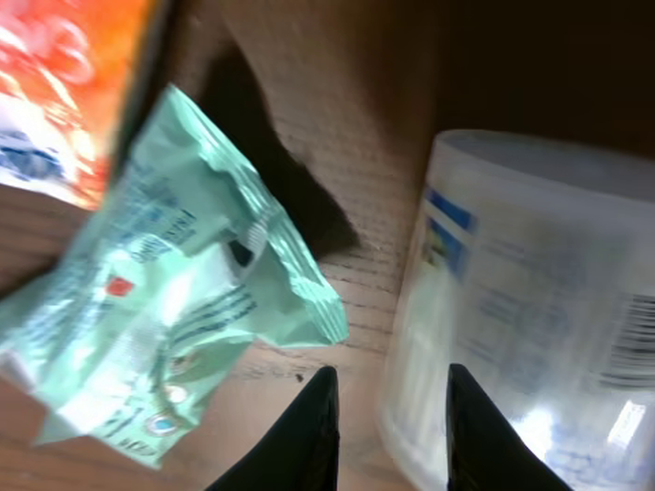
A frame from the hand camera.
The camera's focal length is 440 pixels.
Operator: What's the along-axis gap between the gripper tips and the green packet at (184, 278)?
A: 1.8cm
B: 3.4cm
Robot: B
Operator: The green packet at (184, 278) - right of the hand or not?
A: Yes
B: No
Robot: B
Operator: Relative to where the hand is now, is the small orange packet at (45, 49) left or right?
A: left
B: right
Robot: A
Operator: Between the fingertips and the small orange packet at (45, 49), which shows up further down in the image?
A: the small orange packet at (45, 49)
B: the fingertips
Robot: B
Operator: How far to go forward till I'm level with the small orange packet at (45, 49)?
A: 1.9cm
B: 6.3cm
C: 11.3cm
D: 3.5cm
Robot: D
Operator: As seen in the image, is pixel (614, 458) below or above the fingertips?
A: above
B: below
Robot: B
